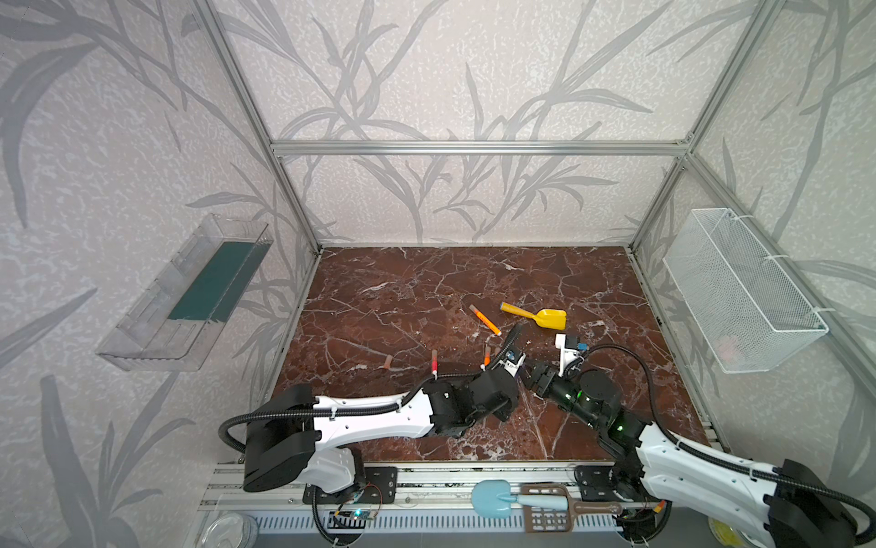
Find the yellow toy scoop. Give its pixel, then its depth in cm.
(549, 318), 103.5 cm
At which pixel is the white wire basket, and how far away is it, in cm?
(748, 311), 64.6 cm
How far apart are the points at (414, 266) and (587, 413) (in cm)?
73.2
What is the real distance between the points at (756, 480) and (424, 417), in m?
0.470
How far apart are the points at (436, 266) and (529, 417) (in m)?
0.573
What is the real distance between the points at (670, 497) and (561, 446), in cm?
25.1
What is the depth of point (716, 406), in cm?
90.2
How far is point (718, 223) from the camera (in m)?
0.841
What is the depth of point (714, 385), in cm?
90.5
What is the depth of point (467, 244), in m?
1.271
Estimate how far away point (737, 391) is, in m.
0.829
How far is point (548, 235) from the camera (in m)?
1.262
